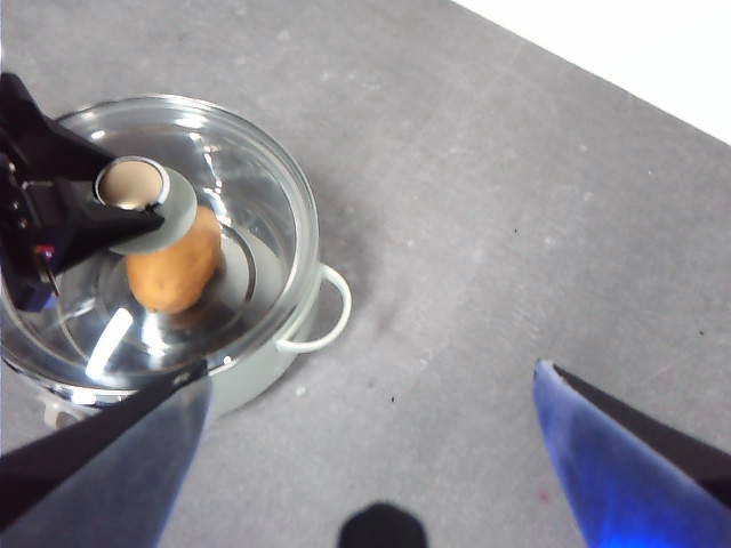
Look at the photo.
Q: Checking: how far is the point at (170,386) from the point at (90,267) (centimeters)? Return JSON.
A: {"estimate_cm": 39.6}
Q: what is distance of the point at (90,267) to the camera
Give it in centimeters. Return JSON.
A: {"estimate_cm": 43.2}
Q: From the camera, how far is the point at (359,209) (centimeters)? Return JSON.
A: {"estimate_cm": 55.8}
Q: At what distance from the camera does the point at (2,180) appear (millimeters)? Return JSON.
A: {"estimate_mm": 269}
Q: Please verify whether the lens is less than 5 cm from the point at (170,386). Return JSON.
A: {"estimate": false}
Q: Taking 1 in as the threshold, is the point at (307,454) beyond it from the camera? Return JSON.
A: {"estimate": true}
